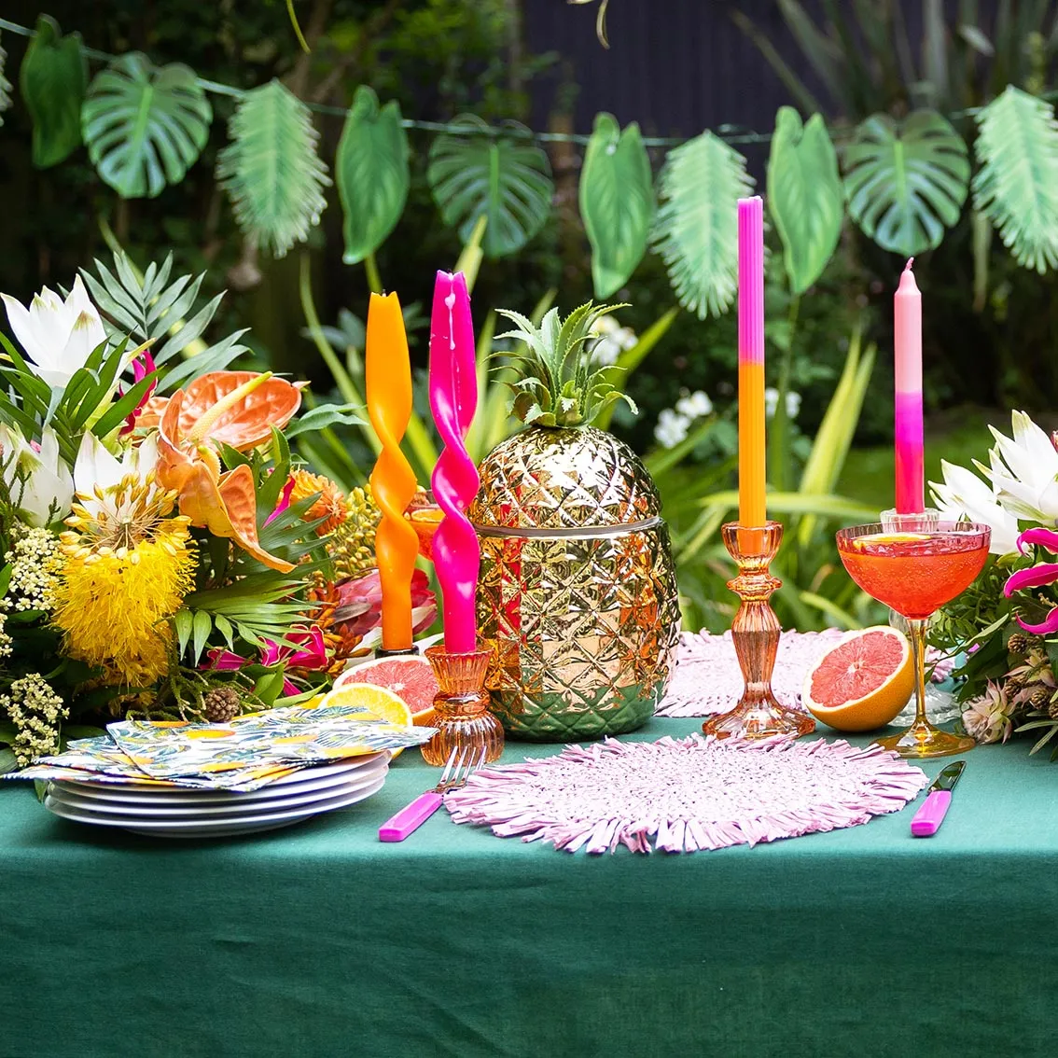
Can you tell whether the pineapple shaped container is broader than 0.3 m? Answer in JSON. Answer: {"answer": false}
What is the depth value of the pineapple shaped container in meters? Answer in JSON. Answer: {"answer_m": 1.63}
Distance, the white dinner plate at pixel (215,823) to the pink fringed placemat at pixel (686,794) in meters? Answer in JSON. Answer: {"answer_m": 0.34}
